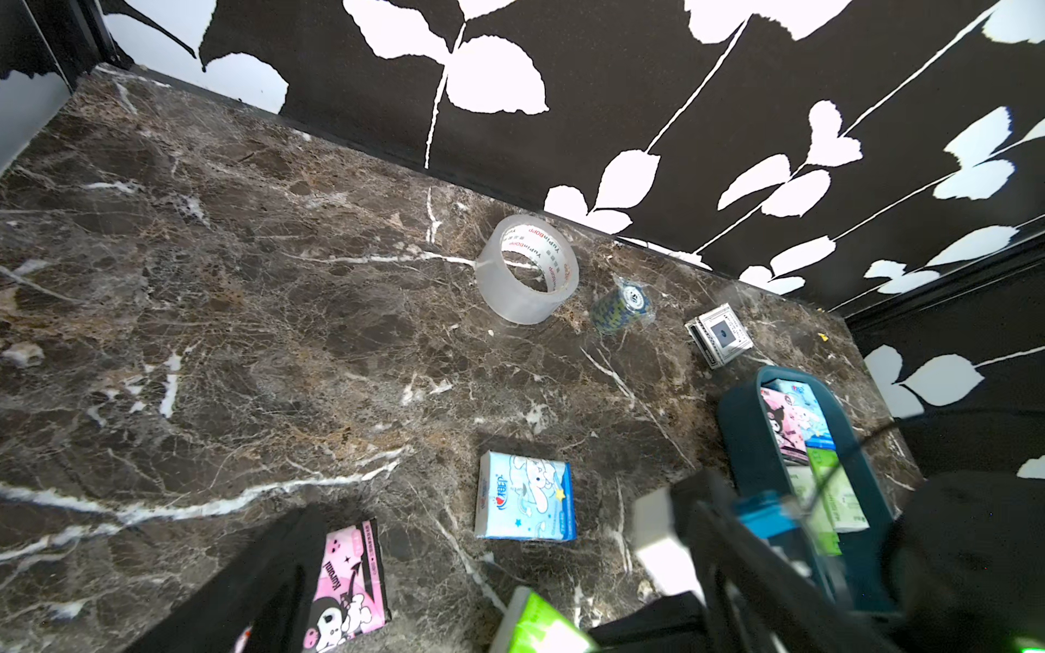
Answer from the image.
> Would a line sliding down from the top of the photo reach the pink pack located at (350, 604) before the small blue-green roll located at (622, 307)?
no
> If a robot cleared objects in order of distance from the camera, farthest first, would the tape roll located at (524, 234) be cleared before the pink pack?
yes
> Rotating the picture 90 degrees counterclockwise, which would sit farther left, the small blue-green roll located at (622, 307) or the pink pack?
the small blue-green roll
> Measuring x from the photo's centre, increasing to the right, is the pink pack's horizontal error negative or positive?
negative
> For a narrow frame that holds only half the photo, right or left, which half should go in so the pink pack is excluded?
right
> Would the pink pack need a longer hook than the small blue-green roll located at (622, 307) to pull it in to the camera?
no
